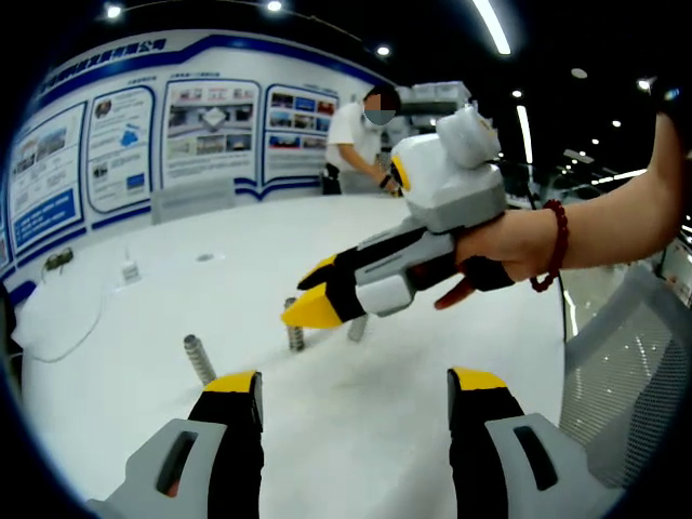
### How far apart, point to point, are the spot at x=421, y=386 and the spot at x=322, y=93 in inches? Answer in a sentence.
A straight line from the spot at x=421, y=386 to the spot at x=322, y=93 would be 115.8 inches long.

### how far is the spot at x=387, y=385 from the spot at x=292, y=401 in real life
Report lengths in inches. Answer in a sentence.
The spot at x=292, y=401 and the spot at x=387, y=385 are 3.3 inches apart.

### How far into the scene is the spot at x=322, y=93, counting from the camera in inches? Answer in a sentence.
In camera coordinates, the spot at x=322, y=93 has a depth of 84.8 inches.

